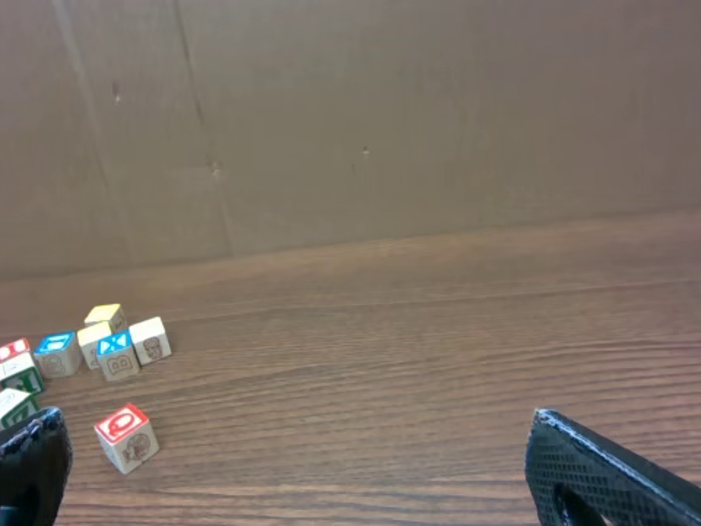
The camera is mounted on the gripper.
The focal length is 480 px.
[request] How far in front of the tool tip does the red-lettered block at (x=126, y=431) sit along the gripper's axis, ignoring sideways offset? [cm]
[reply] about 18 cm
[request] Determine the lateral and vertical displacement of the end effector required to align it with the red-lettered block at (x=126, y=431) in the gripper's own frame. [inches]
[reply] 5 in left, then 7 in down
